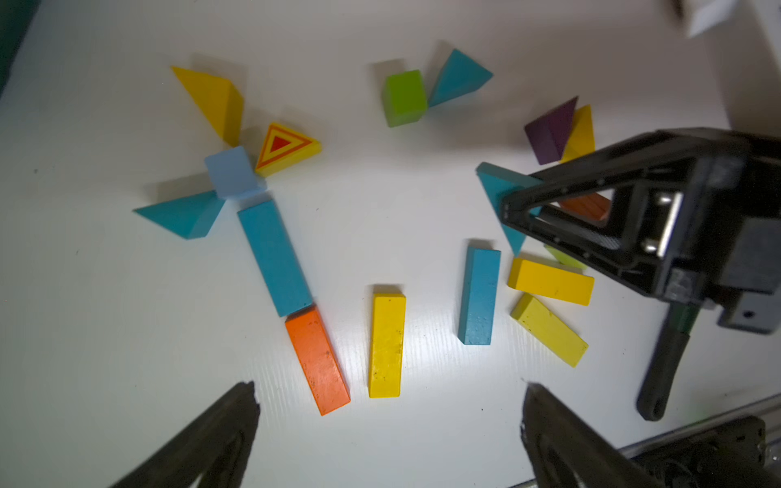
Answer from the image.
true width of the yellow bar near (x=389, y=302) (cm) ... 2.9
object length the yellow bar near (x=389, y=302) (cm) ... 9.3
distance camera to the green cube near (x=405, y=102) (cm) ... 22.1
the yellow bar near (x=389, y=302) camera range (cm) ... 25.0
